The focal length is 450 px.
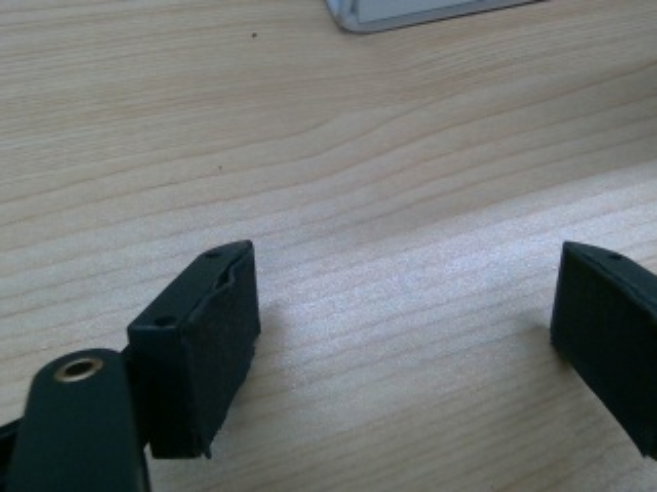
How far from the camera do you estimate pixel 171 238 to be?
120mm

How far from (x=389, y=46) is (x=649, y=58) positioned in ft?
0.296

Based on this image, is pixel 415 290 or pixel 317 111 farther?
pixel 317 111

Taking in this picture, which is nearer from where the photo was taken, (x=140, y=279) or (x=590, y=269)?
(x=590, y=269)

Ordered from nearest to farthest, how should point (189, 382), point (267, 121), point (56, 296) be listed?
point (189, 382), point (56, 296), point (267, 121)

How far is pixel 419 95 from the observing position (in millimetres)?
141

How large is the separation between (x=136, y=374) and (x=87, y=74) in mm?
127

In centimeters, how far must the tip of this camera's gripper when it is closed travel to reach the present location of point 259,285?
3.6

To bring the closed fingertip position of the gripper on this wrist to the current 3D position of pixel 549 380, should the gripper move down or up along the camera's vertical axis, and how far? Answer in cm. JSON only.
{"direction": "down", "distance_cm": 2.4}

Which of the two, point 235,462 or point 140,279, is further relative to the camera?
point 140,279

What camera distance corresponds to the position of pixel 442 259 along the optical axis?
11.2 cm

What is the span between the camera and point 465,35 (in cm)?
15.4

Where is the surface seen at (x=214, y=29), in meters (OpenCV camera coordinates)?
(-0.041, -0.078, 0.162)

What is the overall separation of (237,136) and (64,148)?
51 millimetres

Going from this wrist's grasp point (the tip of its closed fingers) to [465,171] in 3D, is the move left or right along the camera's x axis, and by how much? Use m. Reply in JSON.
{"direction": "right", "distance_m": 0.021}

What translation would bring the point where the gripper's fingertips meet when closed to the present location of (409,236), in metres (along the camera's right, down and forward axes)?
(0.003, -0.009, 0.005)

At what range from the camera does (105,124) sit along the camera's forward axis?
0.141m

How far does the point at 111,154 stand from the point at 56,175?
0.052 feet

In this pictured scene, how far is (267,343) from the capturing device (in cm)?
10.4

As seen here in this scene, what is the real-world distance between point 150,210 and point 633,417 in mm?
118

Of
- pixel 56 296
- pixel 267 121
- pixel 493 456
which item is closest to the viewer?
pixel 493 456

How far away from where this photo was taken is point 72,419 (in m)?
0.054

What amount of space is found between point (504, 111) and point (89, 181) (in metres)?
0.125

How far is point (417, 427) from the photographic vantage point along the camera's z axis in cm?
9.3

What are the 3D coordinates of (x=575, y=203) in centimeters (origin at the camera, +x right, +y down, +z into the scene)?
(6.9, -1.2, 11.8)

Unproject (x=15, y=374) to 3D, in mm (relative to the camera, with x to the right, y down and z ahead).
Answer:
(-70, 29, 104)

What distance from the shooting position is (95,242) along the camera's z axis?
0.120m
